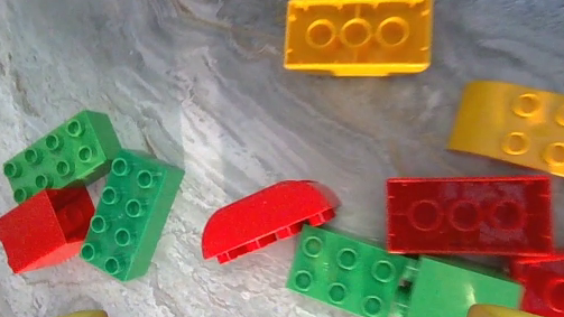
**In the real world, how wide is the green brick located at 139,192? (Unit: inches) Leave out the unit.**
1.4

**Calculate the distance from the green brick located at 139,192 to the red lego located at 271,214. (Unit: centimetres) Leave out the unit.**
7.7

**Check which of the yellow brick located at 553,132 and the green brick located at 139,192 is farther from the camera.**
green brick

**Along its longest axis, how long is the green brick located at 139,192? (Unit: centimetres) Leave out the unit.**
6.4

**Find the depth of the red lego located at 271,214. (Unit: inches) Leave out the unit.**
7.5

